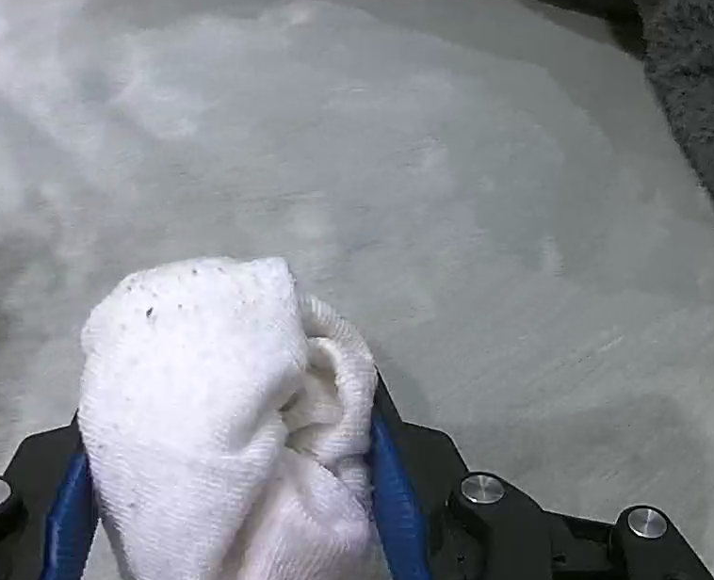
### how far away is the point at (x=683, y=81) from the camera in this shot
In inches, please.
8.5 inches

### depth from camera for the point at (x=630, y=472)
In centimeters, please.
15.2 centimeters

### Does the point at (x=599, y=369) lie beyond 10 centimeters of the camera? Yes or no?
yes

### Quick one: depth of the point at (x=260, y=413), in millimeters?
87 millimeters

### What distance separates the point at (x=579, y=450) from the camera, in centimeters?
15.7 centimeters

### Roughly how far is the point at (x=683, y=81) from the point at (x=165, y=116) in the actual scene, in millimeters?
234 millimeters

